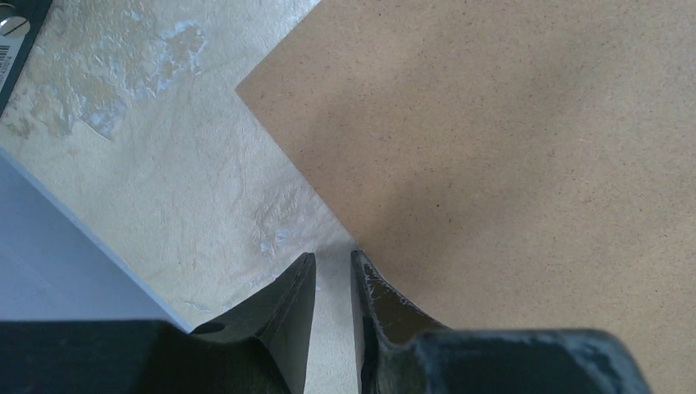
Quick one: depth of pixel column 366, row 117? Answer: 0.124 m
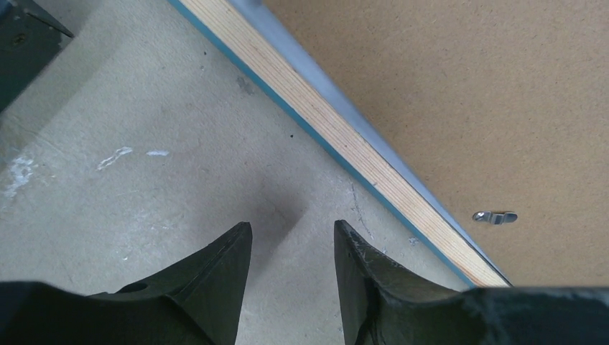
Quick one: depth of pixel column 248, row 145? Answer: 0.159 m
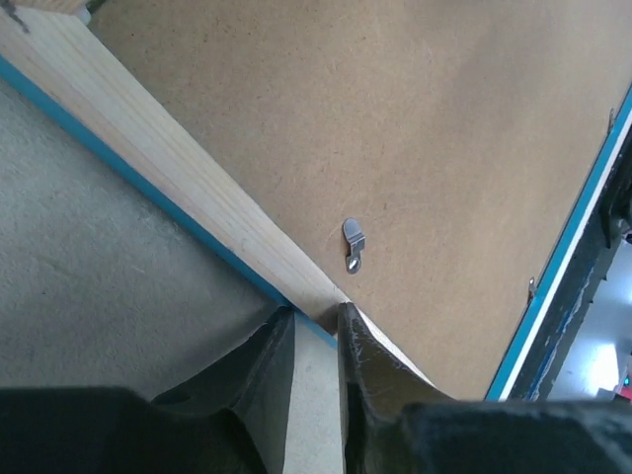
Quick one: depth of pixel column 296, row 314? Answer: 0.154 m
